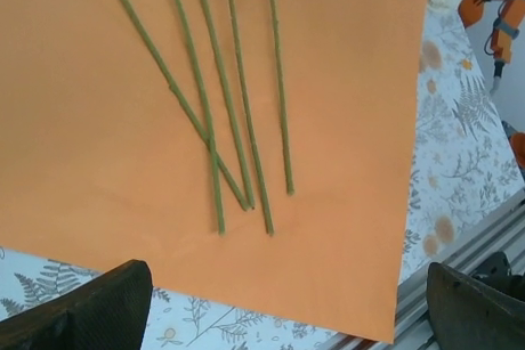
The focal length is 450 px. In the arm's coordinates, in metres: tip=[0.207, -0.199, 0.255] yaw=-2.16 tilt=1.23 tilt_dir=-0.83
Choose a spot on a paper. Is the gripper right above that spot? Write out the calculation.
Paper: at (65, 155)
Spot straight below the gripper: (111, 311)
Offset right in the image ≈ -0.050 m
Offset up in the image ≈ 0.116 m
Image right, in the arm's axes = (cos(yaw), sin(yaw)) = (cos(-2.16), sin(-2.16)) = (-0.556, -0.831)
Image up, in the arm's axes = (-sin(yaw), cos(yaw)) = (0.831, -0.556)
Move = offset right × image right + offset up × image up = -0.050 × (-0.556, -0.831) + 0.116 × (0.831, -0.556) = (0.124, -0.023) m
New position = tip + move = (0.207, -0.199) + (0.124, -0.023) = (0.331, -0.222) m
Distance to move = √(0.124² + (-0.023)²) = 0.126 m
Lined up (within 0.02 m)? 0.126 ≥ 0.02, so no
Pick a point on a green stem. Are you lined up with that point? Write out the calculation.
Green stem: at (243, 81)
Spot straight below the gripper: (111, 311)
Offset right in the image ≈ 0.100 m
Offset up in the image ≈ 0.233 m
Image right, in the arm's axes = (cos(yaw), sin(yaw)) = (cos(-2.16), sin(-2.16)) = (-0.556, -0.831)
Image up, in the arm's axes = (-sin(yaw), cos(yaw)) = (0.831, -0.556)
Move = offset right × image right + offset up × image up = 0.100 × (-0.556, -0.831) + 0.233 × (0.831, -0.556) = (0.138, -0.213) m
New position = tip + move = (0.207, -0.199) + (0.138, -0.213) = (0.345, -0.412) m
Distance to move = √(0.138² + (-0.213)²) = 0.254 m
Lined up (within 0.02 m)? 0.254 ≥ 0.02, so no
